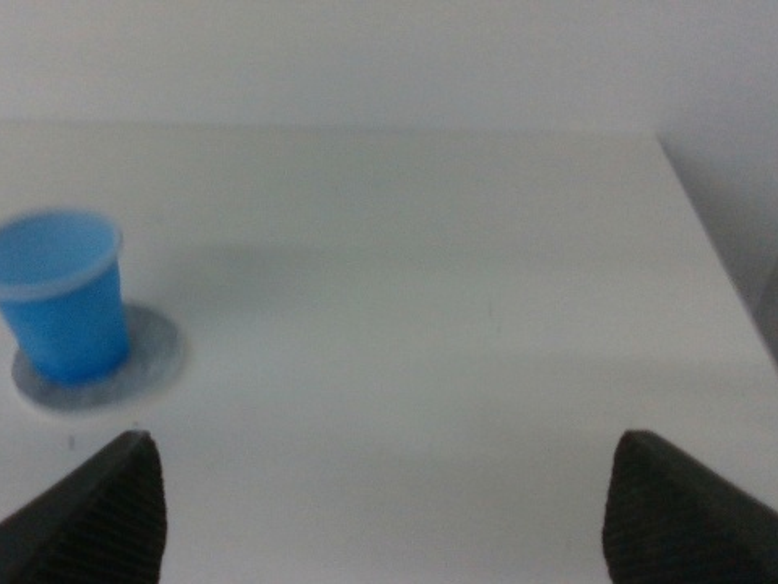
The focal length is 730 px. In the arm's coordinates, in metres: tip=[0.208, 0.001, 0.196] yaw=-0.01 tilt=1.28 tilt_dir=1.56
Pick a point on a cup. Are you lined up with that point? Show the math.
Cup: pixel (57, 300)
Where the gripper would land if it went straight down: below the picture
Gap right in the picture ≈ -0.139 m
Gap up in the picture ≈ 0.190 m
Picture right, in the arm's axes = (cos(yaw), sin(yaw)) = (cos(-0.01), sin(-0.01)) = (1.000, -0.010)
Picture up, in the arm's axes = (-sin(yaw), cos(yaw)) = (0.010, 1.000)
Move = gap right · picture right + gap up · picture up = -0.139 · (1.000, -0.010) + 0.190 · (0.010, 1.000) = (-0.137, 0.191) m
New position = tip + move = (0.208, 0.001) + (-0.137, 0.191) = (0.071, 0.192) m
Length of the move = √((-0.137)² + 0.191²) = 0.235 m
Lined up (within 0.02 m)? 0.235 ≥ 0.02, so no
